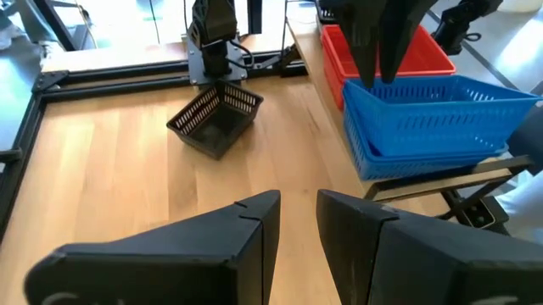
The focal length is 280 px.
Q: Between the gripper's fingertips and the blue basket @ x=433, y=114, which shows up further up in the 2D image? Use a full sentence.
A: The blue basket @ x=433, y=114 is further up in the 2D image.
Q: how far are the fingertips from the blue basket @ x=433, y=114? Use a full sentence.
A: The distance separating the blue basket @ x=433, y=114 from the fingertips is 216 millimetres.
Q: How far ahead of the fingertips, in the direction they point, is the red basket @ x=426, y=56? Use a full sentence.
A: Measured along the approach axis, the fingertips are short of the red basket @ x=426, y=56 by 350 millimetres.
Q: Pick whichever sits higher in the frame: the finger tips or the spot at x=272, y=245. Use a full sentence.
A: The finger tips are higher in the frame.
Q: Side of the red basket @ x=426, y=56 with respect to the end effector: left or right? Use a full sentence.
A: Relative to the end effector, the red basket @ x=426, y=56 falls on the right.
